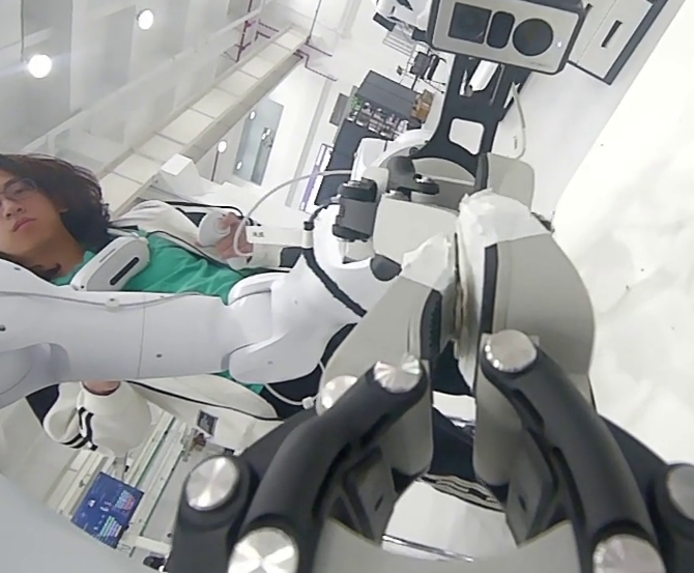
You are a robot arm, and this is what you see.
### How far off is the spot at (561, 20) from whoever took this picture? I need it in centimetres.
approx. 19.2 cm

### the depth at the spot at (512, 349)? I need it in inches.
approx. 3.4 in

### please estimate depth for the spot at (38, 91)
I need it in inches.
approx. 173.5 in

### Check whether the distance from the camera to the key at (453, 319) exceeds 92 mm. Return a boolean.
true

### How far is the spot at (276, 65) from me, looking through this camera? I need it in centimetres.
approx. 576.7 cm

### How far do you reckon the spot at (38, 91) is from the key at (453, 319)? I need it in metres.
approx. 5.308 m

